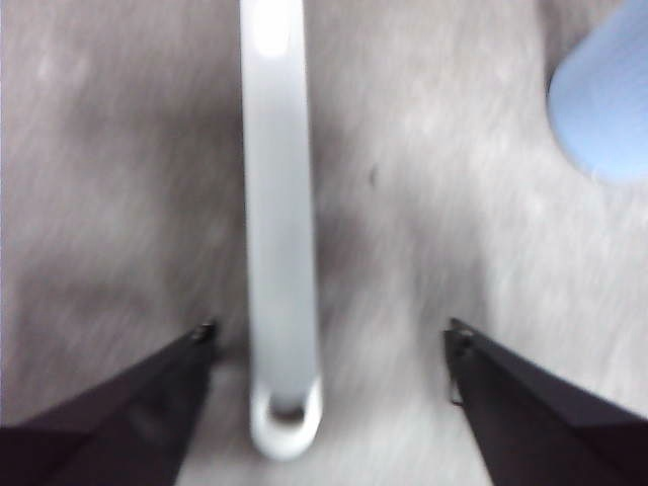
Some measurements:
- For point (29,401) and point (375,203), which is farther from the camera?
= point (375,203)
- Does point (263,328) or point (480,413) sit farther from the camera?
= point (263,328)
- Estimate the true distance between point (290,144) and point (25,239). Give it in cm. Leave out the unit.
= 7.8
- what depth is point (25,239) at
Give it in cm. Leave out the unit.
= 12.8
